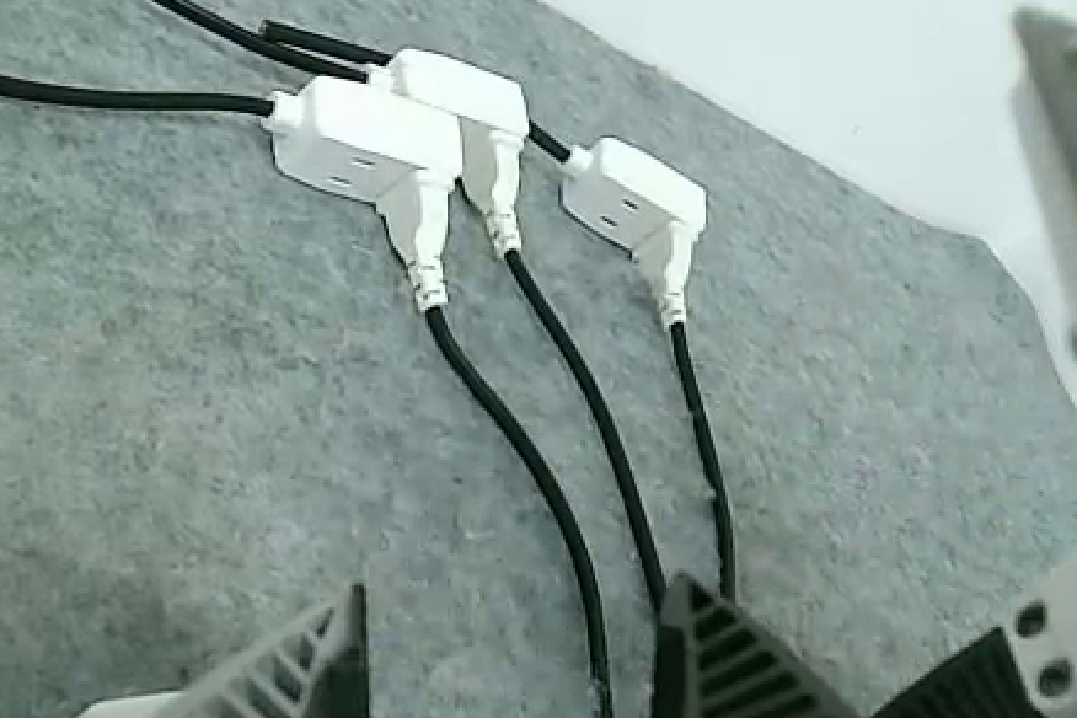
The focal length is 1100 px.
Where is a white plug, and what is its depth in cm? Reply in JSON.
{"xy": [625, 195], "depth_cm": 40.3}
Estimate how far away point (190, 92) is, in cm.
31.5
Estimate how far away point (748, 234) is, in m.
0.52
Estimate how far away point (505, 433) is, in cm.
31.8
